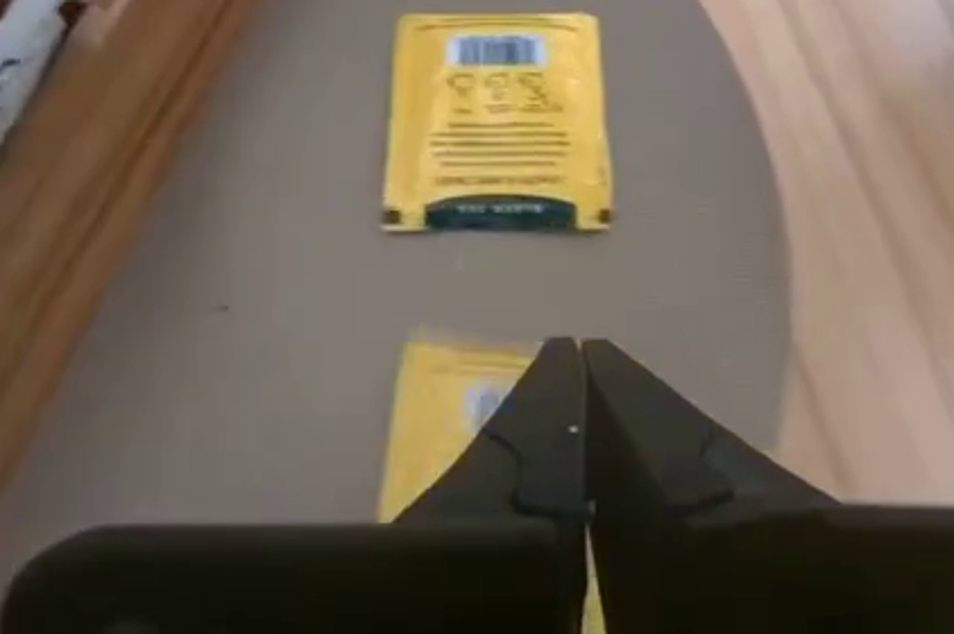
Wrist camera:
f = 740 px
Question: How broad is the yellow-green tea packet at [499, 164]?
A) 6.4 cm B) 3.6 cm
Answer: A

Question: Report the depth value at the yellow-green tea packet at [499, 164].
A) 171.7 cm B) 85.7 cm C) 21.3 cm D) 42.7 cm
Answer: C

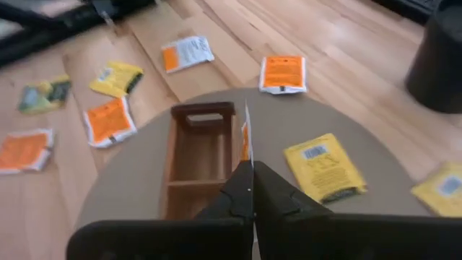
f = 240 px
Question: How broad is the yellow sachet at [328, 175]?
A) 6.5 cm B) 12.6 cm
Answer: A

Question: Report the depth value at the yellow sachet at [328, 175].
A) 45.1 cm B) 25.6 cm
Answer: B

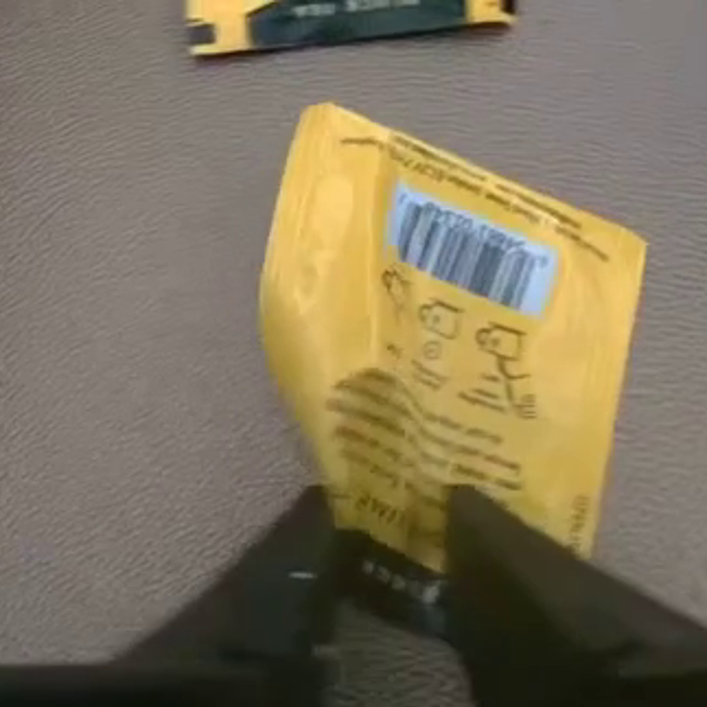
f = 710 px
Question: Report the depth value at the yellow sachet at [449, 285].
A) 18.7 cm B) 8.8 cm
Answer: B

